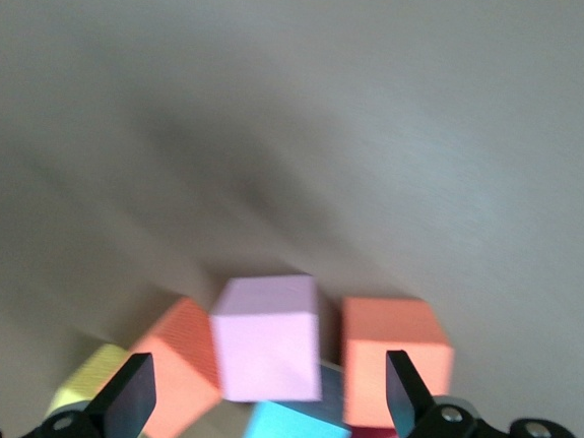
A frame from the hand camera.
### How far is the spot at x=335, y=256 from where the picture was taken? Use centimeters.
About 28.8 centimeters.

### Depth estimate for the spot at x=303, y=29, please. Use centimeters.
Looks like 25.4 centimeters.

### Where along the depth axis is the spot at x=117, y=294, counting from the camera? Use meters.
Approximately 0.310 meters.

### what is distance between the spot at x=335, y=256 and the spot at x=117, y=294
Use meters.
My estimate is 0.173 meters.

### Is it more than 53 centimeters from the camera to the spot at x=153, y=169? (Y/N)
N.

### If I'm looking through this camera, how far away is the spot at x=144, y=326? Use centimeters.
31.4 centimeters from the camera.

